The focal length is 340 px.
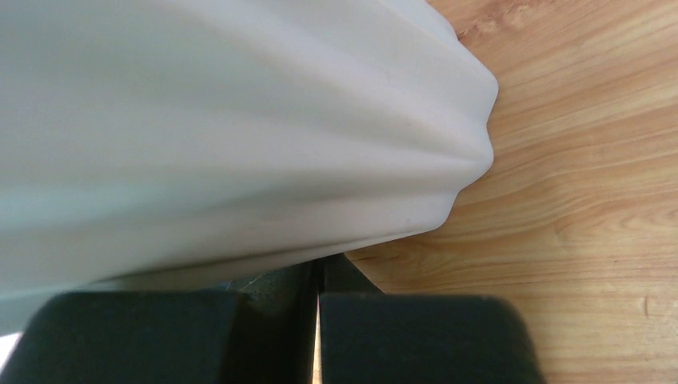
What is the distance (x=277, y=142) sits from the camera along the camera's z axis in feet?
0.242

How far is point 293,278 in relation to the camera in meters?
0.087

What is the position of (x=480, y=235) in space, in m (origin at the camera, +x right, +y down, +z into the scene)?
(0.047, 0.015, 0.112)

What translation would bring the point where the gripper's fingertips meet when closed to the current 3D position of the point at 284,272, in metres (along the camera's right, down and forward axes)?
(-0.008, 0.002, -0.058)

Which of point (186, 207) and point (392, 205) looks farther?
point (392, 205)

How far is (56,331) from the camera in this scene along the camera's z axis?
0.101 ft

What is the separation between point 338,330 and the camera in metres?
0.031

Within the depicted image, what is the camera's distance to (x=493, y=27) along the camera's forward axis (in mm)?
109

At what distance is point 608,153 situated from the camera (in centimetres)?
9.1

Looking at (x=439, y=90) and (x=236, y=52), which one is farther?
(x=439, y=90)

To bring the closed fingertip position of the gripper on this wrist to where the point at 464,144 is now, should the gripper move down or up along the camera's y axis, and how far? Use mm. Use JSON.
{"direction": "up", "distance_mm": 33}

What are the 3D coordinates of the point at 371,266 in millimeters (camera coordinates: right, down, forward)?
(14, 31, 139)

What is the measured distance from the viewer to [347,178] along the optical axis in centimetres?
8.5

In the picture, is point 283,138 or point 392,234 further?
point 392,234

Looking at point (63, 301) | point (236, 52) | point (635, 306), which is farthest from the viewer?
point (635, 306)

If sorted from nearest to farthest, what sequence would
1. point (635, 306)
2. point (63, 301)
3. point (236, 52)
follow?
point (63, 301)
point (236, 52)
point (635, 306)

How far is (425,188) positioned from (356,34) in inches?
1.89

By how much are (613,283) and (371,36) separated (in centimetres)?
9.1

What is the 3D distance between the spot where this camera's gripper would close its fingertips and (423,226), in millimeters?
52

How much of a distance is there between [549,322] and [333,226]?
0.070 m

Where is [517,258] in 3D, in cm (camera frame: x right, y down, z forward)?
(5.6, 2.1, 10.5)

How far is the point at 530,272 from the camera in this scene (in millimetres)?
103

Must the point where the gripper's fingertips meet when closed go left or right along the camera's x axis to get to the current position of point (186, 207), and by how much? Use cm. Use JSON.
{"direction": "left", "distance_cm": 2.4}

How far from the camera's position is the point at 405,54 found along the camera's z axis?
0.092 meters

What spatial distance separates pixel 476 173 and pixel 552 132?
0.023 m

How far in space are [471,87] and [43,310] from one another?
107mm
